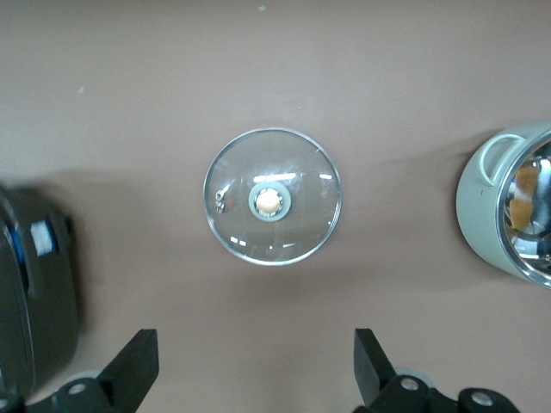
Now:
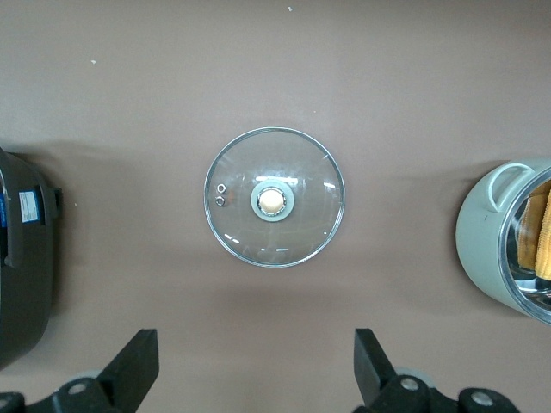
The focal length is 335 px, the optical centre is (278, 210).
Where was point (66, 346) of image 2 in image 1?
[98, 360]
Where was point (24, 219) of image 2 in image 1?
[39, 250]
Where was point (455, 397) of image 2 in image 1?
on the gripper
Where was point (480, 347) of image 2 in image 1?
[495, 317]
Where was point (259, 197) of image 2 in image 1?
[256, 200]
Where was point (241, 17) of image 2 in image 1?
[215, 24]
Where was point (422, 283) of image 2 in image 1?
[429, 261]
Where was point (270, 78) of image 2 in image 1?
[252, 81]
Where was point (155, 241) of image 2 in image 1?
[165, 253]
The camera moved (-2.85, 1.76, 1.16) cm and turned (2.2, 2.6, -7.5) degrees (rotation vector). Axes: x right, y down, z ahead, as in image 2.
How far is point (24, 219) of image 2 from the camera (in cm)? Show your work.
Match in image 1: (39, 250)
Lens distortion: small
Without the rotation = (39, 250) rotated by (-2.2, -2.6, 7.5) degrees = (10, 231)
Disparity in x = 10 − 24 = -14 px
Pixels from centre = 10 − 278 = -268 px
Depth = (focal length × move right − pixels from centre × move ahead) ÷ disparity = (335 × (-2.85) − (-268) × 1.16) ÷ (-14) = (-954.75 − (-310.88)) ÷ (-14) = -643.87 ÷ (-14) = 46.0 cm
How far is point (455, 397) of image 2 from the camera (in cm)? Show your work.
Match in image 1: it moves with the camera, so can't triangulate
Depth ≈ 56.9 cm
